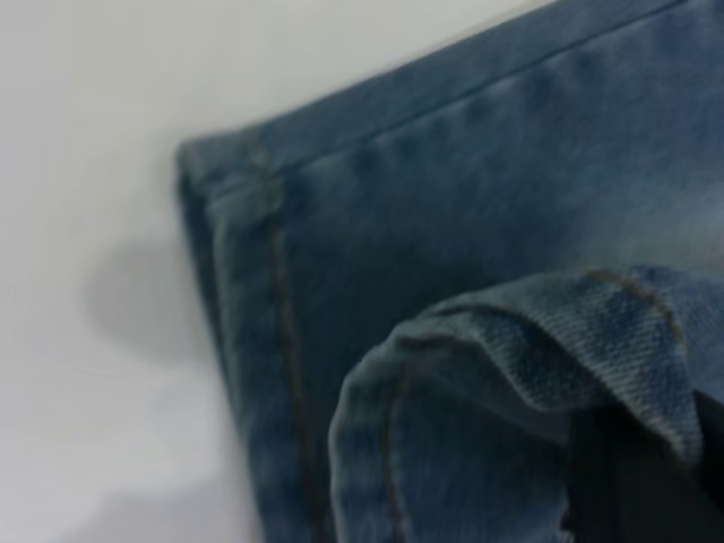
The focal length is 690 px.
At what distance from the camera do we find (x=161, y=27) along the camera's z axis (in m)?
0.218

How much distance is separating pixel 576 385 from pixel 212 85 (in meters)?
0.153

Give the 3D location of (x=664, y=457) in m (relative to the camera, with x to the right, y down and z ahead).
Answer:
(0.043, 0.026, 0.102)

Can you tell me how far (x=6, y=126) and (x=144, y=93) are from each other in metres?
0.043

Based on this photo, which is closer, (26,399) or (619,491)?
(619,491)

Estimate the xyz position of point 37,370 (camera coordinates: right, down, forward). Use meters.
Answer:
(-0.101, 0.028, 0.213)

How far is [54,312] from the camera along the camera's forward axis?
0.701ft

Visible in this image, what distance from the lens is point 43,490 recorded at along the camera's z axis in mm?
213

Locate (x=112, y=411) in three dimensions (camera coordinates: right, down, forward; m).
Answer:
(-0.079, 0.040, 0.215)

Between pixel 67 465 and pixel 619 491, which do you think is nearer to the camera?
pixel 619 491

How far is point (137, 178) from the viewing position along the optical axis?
0.217m

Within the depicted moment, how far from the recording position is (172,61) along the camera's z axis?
21.8 centimetres

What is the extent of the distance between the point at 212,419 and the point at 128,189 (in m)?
0.076

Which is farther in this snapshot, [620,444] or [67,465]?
[67,465]

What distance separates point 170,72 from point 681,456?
0.183m

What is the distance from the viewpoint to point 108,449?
214 mm

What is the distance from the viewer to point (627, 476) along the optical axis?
9.6cm

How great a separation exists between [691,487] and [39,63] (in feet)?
0.696

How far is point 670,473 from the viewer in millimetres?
98

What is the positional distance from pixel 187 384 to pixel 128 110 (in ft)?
0.286

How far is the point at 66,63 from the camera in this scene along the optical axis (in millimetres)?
217
